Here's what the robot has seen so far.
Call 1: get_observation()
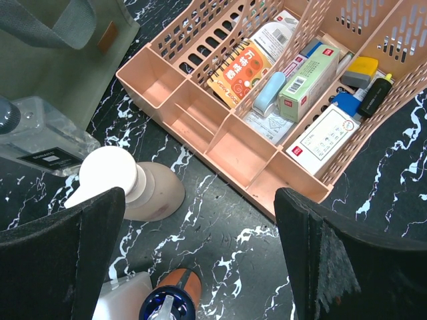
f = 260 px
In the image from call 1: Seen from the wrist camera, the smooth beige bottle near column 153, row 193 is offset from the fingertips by 5.4 centimetres to the left.
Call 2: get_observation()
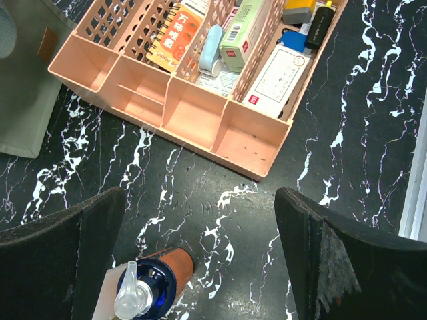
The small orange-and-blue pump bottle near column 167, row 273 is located 13.3 centimetres from the end effector's fingertips.
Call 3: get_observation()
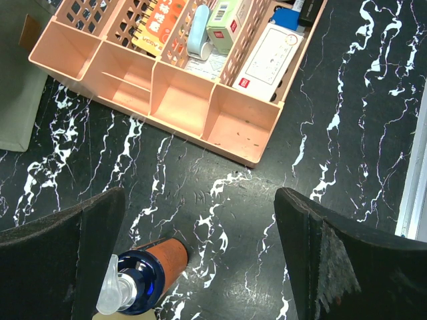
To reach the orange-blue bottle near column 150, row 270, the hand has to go left.
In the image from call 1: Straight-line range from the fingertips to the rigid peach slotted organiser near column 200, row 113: 29.0 centimetres.
